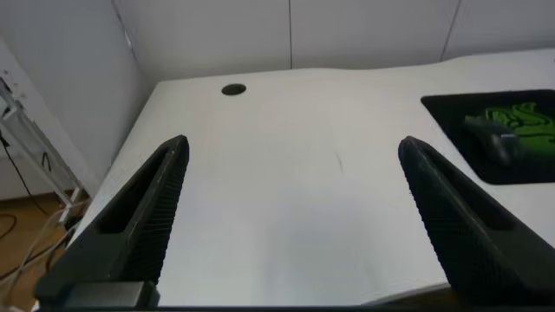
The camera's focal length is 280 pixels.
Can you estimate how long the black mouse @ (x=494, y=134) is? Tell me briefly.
About 88 millimeters.

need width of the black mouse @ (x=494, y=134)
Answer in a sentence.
I'd estimate 49 millimeters.

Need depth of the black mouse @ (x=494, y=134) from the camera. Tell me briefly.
Depth: 430 millimeters.

